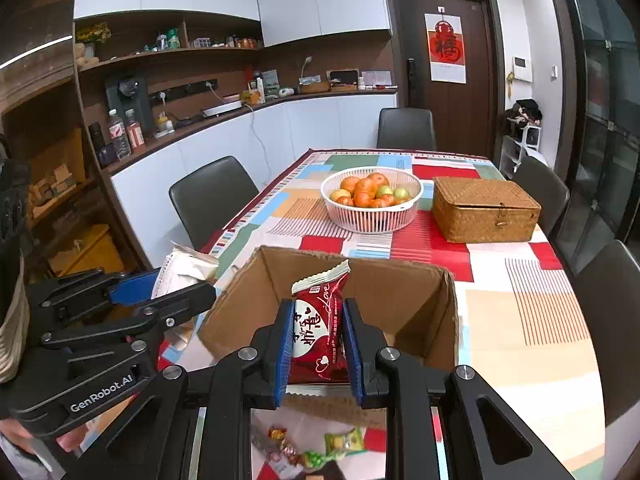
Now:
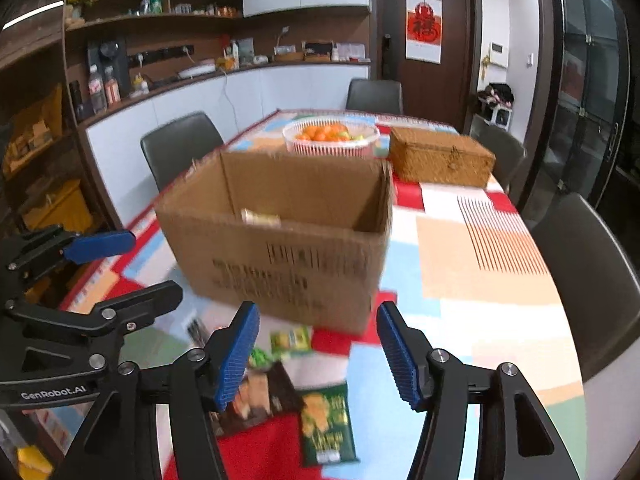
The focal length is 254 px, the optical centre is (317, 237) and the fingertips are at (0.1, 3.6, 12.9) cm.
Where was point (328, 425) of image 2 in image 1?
out of view
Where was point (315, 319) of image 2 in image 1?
[367, 421]
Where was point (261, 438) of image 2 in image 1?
out of view
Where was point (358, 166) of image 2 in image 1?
[416, 270]
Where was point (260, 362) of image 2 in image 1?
[316, 464]
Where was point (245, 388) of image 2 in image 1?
out of view
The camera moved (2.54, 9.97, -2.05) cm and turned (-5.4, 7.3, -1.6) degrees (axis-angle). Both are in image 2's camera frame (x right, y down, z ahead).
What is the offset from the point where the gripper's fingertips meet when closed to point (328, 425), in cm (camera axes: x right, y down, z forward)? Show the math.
In image 1: out of view, so can't triangulate
Estimated depth ~ 18.8 cm
Right of the camera ~ 1.0 cm
Down from the camera ~ 17.4 cm
From the fingertips = (right, down, depth) - fingertips = (1.0, 17.4, 18.8) - (0.1, 3.6, 12.9) = (0.9, 13.8, 5.9) cm
Between the fingers? no
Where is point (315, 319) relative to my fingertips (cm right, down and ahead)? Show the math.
In image 1: (367, 421)
Lens distortion: too large to triangulate
Estimated depth ~ 26.7 cm
Right of the camera ~ -0.3 cm
Down from the camera ~ 8.9 cm
From the fingertips = (right, down, depth) - fingertips = (-0.3, 8.9, 26.7) - (0.1, 3.6, 12.9) = (-0.4, 5.3, 13.8) cm
Between the fingers? no
